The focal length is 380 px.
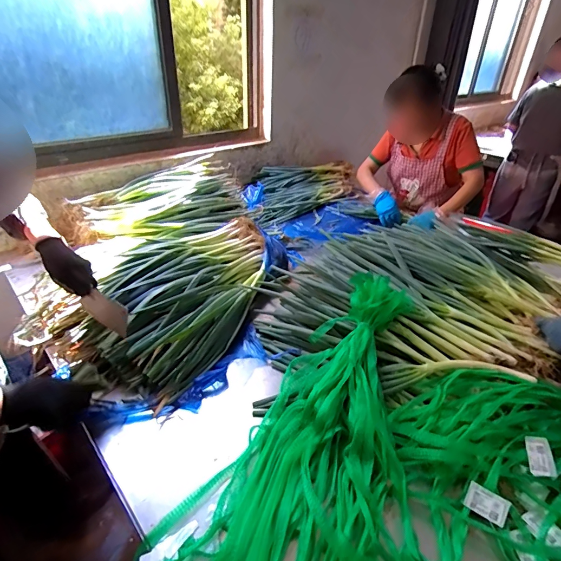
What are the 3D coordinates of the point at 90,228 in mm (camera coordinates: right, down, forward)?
(-631, -172, 1250)

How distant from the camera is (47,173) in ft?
4.62

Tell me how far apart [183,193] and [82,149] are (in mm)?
425

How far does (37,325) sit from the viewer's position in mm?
955

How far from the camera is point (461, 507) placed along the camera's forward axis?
2.025 ft

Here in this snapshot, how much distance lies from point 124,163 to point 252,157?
2.180 ft

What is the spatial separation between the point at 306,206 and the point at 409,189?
482 millimetres

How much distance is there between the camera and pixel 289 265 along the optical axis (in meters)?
1.28

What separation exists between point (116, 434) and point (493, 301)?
3.015 feet

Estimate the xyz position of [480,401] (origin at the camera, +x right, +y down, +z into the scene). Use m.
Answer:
(0.383, 0.231, 0.719)

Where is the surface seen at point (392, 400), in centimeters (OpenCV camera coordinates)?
(23.4, 25.1, 78.4)

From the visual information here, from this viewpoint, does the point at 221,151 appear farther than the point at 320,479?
Yes

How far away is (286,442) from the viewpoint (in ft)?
2.29

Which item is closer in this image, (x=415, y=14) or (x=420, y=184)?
(x=420, y=184)

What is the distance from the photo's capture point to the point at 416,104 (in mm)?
1541

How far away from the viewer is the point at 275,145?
82.41 inches

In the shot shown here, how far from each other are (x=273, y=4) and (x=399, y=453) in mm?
1893

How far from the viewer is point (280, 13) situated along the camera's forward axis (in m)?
1.74

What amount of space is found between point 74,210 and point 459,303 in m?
1.25

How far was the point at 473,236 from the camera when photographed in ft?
3.96

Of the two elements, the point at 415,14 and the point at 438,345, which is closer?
the point at 438,345

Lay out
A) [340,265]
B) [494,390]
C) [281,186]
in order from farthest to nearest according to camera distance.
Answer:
[281,186] > [340,265] > [494,390]

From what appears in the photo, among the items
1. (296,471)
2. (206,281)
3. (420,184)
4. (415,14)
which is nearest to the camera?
(296,471)
